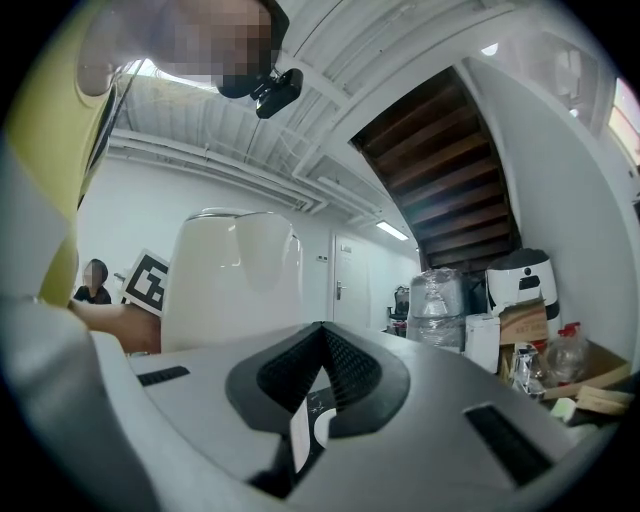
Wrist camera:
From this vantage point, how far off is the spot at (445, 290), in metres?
1.109
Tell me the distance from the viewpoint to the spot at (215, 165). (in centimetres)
152.4
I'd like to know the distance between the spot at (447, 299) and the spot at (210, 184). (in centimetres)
311.7
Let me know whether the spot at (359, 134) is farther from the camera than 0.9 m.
Yes.
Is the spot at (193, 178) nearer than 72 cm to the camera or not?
No.
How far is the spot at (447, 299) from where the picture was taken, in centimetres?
107.5
